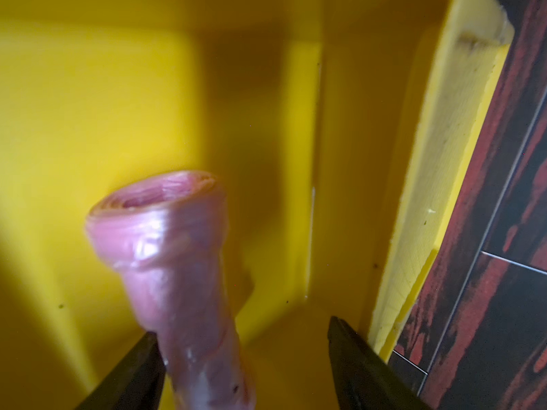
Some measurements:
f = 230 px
sideways and up-down gripper shift to the pink roll: Left: 1.0 inches, up: 2.1 inches.
